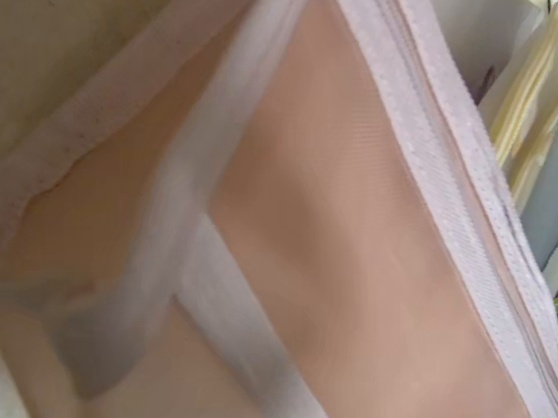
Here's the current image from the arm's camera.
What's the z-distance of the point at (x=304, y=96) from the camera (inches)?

around 3.7 in

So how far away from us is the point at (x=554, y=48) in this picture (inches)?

around 8.2 in

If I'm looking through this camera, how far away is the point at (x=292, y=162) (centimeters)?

around 9.6 cm

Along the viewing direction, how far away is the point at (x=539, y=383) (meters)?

around 0.192 m

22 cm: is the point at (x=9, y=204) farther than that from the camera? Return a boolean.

false

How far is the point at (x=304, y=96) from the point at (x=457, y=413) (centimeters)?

around 10.5 cm

